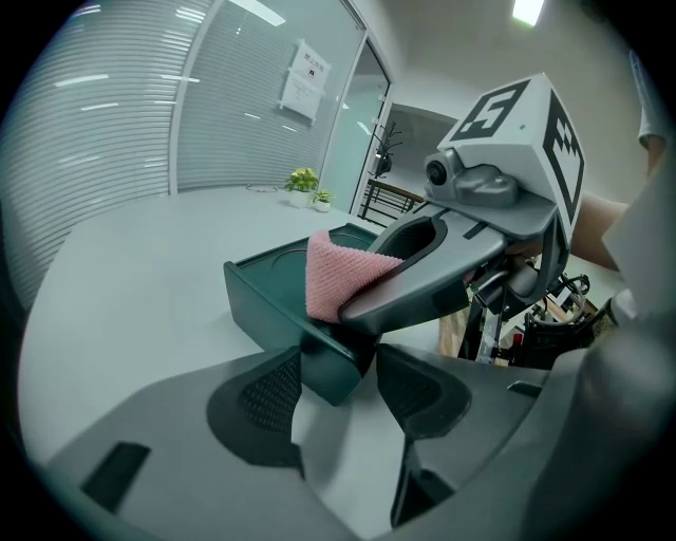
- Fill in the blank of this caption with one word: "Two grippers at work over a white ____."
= Table
- distance from camera to the cloth at 338,274? Use centimetres.
= 10.0
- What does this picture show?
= A fisheye view of a gray gripper holding a pink cloth at a dark green box on a white table, with another gripper's jaws in the foreground and potted plants behind.
- Which is further off, pixel 285,248 or pixel 396,321?
= pixel 285,248
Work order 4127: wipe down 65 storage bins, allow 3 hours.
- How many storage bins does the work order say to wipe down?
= The work order says to wipe down 65 storage bins.
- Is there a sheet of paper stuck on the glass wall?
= Yes, paper is stuck on the glass wall.
